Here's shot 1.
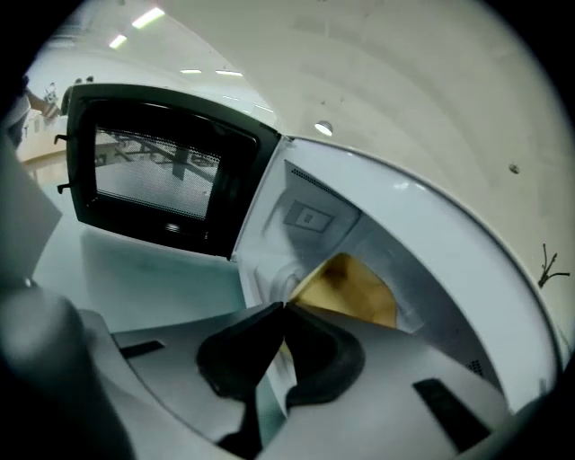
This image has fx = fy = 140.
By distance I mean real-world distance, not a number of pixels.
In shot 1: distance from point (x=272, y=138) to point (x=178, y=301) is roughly 27.5 centimeters
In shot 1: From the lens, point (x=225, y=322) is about 6.3 centimeters away.
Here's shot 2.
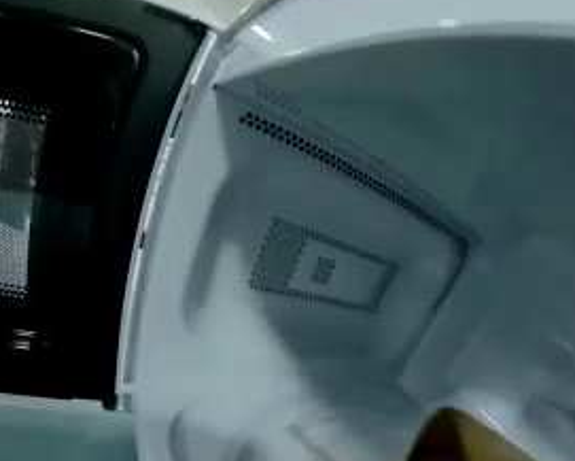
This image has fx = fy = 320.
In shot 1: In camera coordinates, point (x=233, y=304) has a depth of 22.1 centimeters.
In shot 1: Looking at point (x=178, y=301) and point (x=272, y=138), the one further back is point (x=178, y=301).
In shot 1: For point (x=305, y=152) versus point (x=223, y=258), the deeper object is point (x=223, y=258).
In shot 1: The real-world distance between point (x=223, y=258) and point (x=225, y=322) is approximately 21.6 centimeters.
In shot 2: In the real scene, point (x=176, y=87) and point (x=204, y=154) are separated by 3.5 centimeters, point to point.
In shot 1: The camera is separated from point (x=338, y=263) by 17.3 centimeters.
